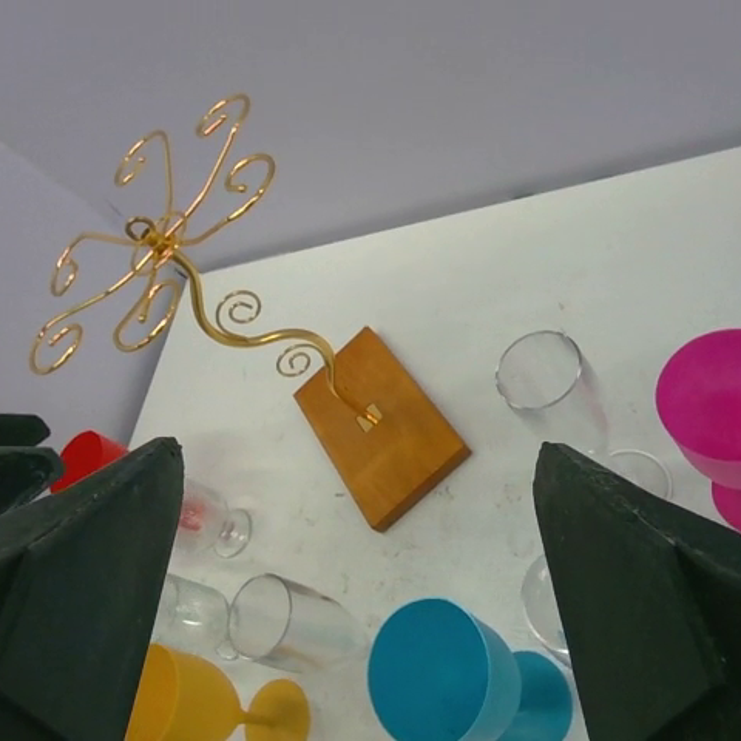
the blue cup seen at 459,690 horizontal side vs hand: Right
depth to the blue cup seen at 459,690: 38.4 centimetres
